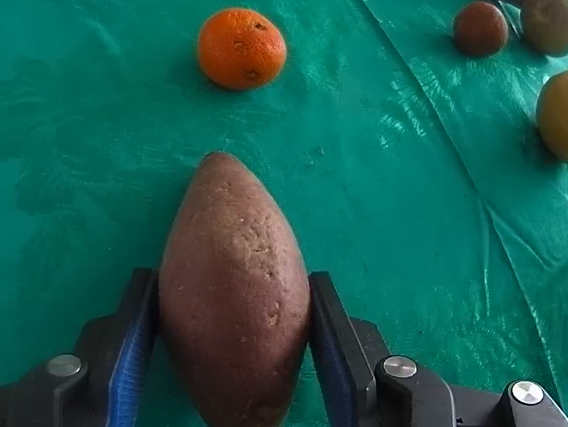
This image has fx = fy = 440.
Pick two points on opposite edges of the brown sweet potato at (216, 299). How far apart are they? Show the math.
Physical size ≈ 3.5 cm
Endpoints: (159, 299), (309, 299)
Apparent size = 309 - 159 = 150 px
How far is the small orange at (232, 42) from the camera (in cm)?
16.5
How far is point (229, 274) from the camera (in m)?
0.09
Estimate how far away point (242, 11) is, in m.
0.16
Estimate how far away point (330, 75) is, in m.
0.18
